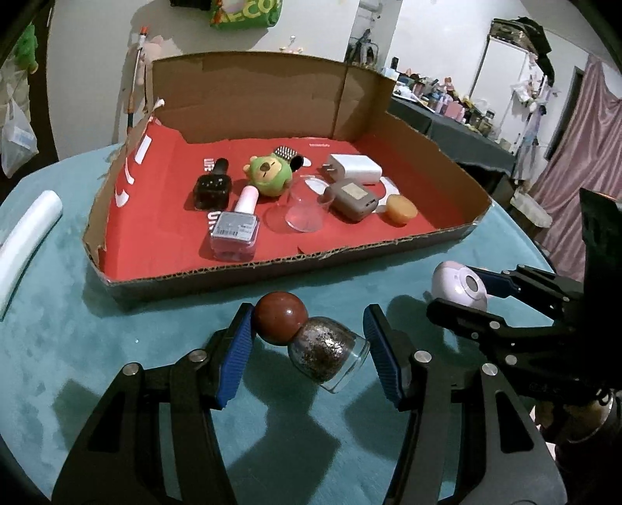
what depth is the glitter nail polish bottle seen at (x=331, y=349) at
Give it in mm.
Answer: 94 mm
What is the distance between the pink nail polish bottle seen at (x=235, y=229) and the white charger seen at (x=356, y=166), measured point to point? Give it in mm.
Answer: 172 mm
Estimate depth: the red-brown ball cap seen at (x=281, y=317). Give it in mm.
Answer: 102 mm
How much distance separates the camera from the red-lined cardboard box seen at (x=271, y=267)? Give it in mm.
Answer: 139 mm
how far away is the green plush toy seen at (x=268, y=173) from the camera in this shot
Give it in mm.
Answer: 212 mm
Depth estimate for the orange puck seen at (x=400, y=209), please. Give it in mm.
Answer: 239 mm
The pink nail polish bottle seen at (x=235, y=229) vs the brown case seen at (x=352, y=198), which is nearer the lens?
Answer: the pink nail polish bottle
